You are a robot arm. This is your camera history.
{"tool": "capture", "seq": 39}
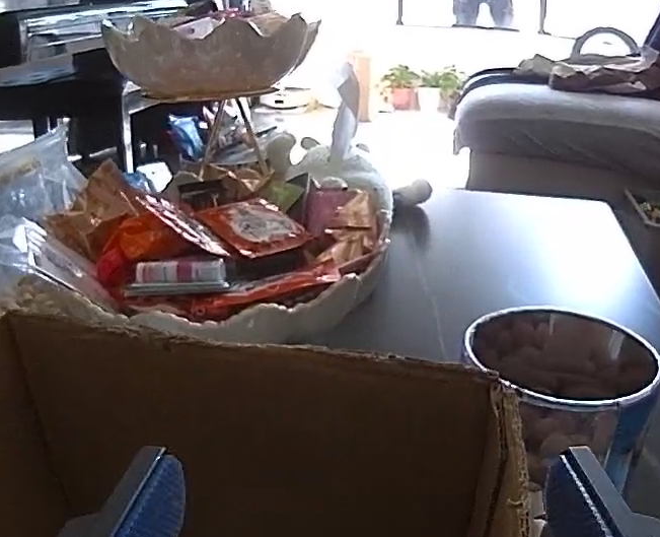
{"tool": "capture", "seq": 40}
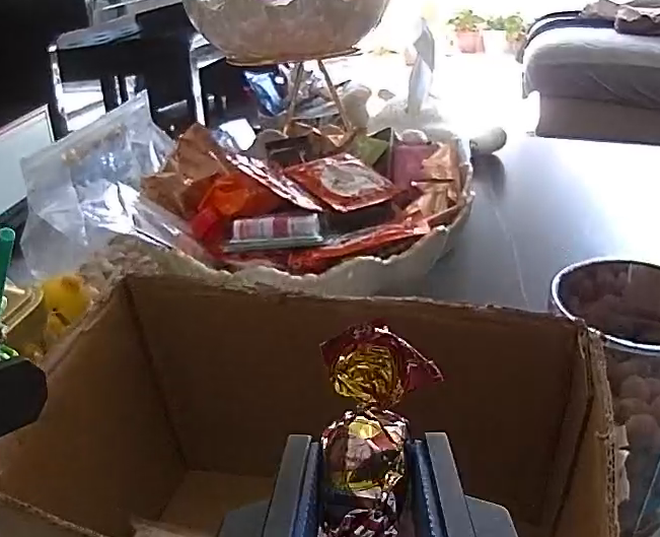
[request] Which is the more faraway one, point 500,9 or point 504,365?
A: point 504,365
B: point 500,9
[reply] B
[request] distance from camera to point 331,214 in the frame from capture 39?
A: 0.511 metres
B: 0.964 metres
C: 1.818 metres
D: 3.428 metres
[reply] A
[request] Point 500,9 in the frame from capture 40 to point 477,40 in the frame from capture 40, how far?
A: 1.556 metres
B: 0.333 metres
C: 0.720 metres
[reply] B
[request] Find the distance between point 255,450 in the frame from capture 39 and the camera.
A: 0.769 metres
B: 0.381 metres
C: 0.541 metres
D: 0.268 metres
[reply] D
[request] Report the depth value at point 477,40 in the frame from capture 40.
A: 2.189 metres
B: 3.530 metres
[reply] B
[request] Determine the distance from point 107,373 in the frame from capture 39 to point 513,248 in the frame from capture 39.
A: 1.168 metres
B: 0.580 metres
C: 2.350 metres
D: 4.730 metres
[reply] B
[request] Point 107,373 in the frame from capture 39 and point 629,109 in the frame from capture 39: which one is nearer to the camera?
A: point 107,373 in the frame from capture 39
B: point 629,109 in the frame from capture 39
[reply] A
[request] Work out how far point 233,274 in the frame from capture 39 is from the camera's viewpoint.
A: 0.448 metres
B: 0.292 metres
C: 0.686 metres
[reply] A
